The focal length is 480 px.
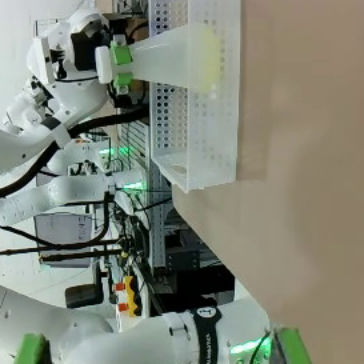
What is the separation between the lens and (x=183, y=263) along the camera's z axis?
6.902 feet

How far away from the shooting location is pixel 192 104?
633mm

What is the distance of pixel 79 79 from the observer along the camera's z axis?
76.9 centimetres

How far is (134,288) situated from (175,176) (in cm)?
142.1

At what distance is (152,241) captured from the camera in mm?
1976

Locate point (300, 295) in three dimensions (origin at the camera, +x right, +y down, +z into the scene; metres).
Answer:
(0.134, 0.125, 0.518)

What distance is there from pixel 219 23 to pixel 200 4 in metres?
0.036

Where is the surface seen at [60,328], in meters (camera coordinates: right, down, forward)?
(-0.220, 0.266, 0.828)

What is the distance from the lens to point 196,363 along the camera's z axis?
2.797ft

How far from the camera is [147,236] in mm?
2045

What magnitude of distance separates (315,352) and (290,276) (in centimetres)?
9.4

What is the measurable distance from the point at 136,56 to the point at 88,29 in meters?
0.111

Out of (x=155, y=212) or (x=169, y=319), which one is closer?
(x=169, y=319)

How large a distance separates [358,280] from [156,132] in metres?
0.494

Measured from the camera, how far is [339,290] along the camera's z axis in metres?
0.443

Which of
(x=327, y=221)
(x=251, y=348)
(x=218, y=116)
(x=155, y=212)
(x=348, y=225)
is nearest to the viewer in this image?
(x=348, y=225)

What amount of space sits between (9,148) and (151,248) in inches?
48.92

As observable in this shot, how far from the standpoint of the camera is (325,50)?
0.436 meters

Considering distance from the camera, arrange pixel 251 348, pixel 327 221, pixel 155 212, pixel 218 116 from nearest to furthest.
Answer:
pixel 327 221
pixel 218 116
pixel 251 348
pixel 155 212

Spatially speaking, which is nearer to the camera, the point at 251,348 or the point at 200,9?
the point at 200,9

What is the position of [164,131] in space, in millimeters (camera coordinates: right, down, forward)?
(-29, -88, 834)

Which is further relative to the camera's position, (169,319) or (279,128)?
(169,319)

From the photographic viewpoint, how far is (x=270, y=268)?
1.943ft
